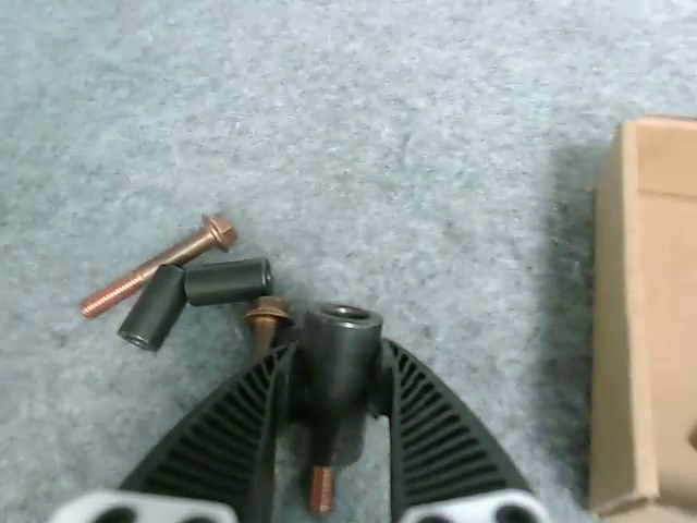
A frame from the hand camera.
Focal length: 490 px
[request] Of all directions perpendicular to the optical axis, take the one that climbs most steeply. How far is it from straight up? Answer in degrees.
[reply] 55°.
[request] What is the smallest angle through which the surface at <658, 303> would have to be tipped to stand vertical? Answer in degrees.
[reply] 89°.
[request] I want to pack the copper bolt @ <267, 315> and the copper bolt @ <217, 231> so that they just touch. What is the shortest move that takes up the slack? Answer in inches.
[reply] 1.3 inches.
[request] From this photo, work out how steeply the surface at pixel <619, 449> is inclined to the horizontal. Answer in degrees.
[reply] 88°.
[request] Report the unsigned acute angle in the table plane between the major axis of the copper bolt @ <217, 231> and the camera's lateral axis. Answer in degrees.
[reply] 40°.
